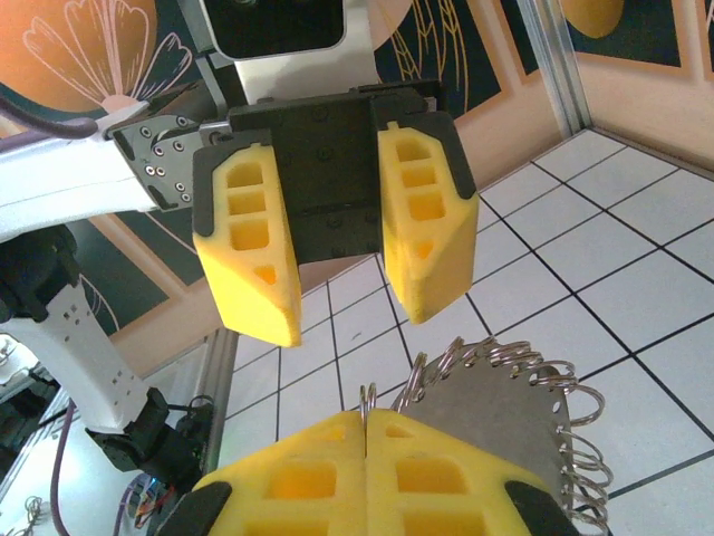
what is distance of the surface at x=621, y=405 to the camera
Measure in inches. 14.6 in
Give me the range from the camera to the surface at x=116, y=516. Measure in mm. 620 mm
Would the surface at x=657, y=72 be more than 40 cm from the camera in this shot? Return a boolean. true
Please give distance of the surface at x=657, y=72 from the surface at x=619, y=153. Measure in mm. 120 mm
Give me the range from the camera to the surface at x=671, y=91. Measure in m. 0.518 m
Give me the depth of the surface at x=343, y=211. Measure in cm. 18.2 cm
